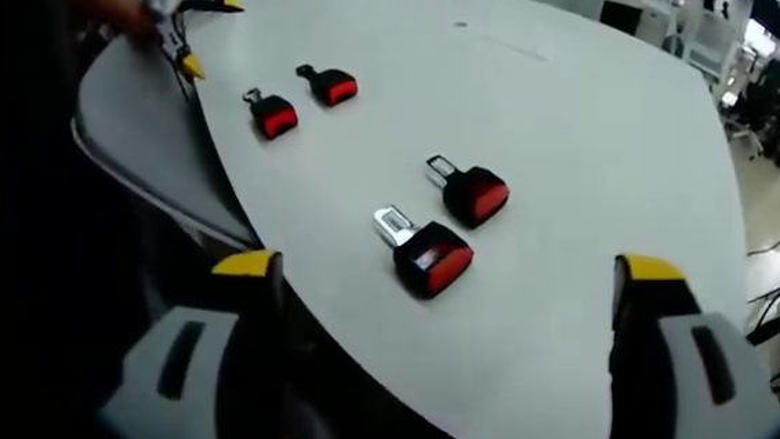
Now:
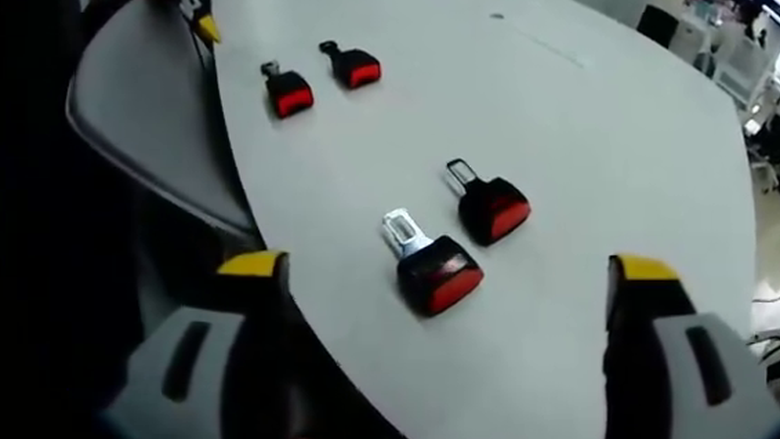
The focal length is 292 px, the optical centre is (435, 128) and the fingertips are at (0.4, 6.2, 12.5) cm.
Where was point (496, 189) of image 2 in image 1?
[474, 177]
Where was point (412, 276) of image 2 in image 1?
[408, 262]
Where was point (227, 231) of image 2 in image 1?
[230, 244]
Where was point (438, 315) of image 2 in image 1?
[436, 296]
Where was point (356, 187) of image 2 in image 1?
[346, 190]
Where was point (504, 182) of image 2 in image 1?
[481, 170]
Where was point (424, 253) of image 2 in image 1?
[416, 239]
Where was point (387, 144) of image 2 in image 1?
[369, 150]
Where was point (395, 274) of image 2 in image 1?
[391, 261]
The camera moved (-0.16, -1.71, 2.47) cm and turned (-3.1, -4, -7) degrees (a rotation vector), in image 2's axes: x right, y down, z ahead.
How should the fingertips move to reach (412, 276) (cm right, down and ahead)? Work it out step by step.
Match in image 1: (408, 262)
Lens distortion: too large to triangulate
Depth ≈ 17.8 cm
Right of the camera ≈ -1.6 cm
Down from the camera ≈ 10.0 cm
From the fingertips = (right, down, depth) − fingertips = (-1.6, 10.0, 17.8) − (0.4, 6.2, 12.5) = (-2.0, 3.8, 5.3) cm
Would the fingertips close on that exact spot? no
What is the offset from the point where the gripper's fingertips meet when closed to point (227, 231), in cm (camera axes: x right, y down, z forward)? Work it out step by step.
Match in image 1: (230, 244)
Lens distortion: too large to triangulate
Depth ≈ 18.9 cm
Right of the camera ≈ -17.6 cm
Down from the camera ≈ 8.7 cm
From the fingertips = (right, down, depth) − fingertips = (-17.6, 8.7, 18.9) − (0.4, 6.2, 12.5) = (-18.0, 2.5, 6.4) cm
Would the fingertips close on that exact spot? no
